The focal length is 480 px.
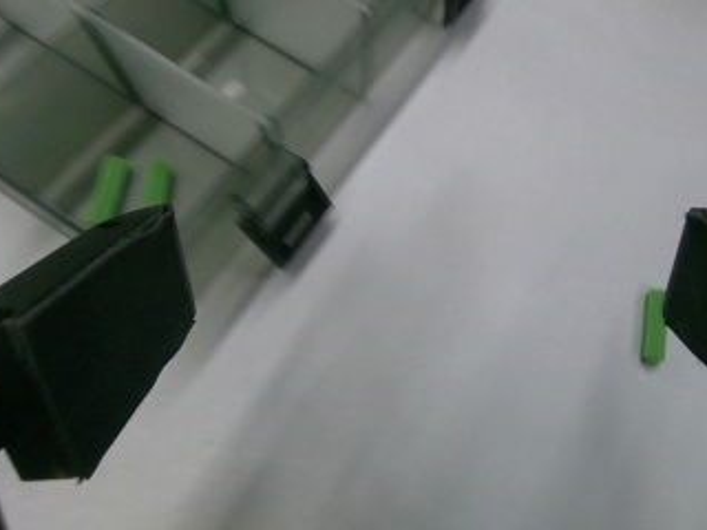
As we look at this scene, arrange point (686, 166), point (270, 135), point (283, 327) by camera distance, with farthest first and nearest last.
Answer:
point (686, 166) > point (283, 327) > point (270, 135)

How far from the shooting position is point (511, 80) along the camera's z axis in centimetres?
18.3

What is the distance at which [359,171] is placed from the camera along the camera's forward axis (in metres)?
0.169

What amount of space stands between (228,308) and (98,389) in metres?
0.088

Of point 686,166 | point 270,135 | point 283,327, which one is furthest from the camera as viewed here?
point 686,166

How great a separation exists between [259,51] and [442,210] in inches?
3.66

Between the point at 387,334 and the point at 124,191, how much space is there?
0.099 m

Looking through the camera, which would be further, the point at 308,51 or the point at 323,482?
the point at 308,51

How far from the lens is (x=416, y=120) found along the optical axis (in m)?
0.177

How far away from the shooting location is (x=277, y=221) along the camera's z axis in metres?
0.140

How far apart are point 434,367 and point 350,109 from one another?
0.095 meters

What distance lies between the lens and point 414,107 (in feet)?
0.586

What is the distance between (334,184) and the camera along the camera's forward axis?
16.8cm

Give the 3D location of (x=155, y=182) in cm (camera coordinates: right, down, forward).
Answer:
(-6.4, -2.7, 16.3)

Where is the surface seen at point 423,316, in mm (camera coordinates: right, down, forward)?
(23, 17, 152)

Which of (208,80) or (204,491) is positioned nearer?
(204,491)

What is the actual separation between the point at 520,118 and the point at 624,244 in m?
0.061

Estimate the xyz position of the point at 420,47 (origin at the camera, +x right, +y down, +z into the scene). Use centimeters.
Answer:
(2.7, -8.6, 18.7)

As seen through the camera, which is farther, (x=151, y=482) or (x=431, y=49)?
(x=431, y=49)

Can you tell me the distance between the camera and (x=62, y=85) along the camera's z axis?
0.476ft

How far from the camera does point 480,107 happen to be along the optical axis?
0.179 meters

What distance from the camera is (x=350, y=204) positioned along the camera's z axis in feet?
0.542

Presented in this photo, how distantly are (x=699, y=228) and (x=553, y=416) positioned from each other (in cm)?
8.7
